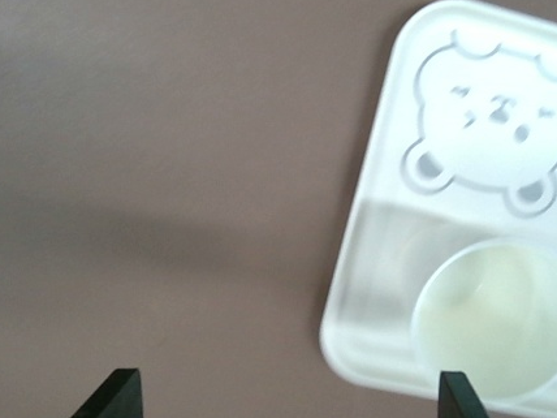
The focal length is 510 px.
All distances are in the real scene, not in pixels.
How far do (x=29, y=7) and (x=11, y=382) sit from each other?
0.705 ft

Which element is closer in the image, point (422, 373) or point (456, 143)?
point (456, 143)

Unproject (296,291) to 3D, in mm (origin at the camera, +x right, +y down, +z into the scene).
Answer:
(11, 48, 298)

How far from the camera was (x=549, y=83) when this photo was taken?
26.9 cm

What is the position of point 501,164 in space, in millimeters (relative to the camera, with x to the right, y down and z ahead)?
(128, -25, 278)

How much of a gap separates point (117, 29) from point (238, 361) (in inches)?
7.87

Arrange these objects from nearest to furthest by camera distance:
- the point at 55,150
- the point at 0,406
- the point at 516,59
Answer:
the point at 516,59 < the point at 55,150 < the point at 0,406

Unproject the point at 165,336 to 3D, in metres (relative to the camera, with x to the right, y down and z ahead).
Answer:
(-0.066, 0.076, 0.306)

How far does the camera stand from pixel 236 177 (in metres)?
0.287

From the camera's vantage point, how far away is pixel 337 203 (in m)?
0.288

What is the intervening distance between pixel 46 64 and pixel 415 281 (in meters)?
0.238

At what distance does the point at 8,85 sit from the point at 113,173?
0.072 meters

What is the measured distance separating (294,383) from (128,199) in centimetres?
14.7

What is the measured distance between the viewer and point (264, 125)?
0.282 m

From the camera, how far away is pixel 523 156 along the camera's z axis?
27.7cm

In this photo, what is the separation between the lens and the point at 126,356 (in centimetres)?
30.8

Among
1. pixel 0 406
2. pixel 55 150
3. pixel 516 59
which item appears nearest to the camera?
pixel 516 59

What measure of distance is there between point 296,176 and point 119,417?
0.173 m

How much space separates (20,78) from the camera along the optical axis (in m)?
0.282

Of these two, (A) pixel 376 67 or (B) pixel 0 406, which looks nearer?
(A) pixel 376 67

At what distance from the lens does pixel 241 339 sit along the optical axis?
30.4cm

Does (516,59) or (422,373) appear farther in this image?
(422,373)

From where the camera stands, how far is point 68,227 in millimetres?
296
